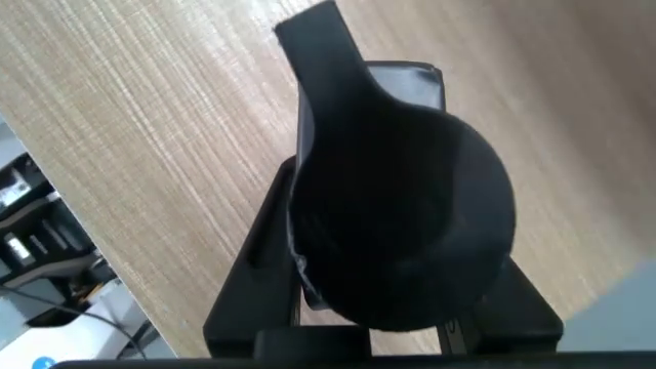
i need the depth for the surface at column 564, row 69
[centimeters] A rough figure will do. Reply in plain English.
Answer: The surface at column 564, row 69 is at a depth of 21 cm.
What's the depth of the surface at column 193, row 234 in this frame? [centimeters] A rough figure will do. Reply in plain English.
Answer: Seen from the camera, the surface at column 193, row 234 lies at a depth of 19 cm.
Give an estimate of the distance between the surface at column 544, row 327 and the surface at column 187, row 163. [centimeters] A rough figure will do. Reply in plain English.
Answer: The real-world distance between the surface at column 544, row 327 and the surface at column 187, row 163 is approximately 18 cm.
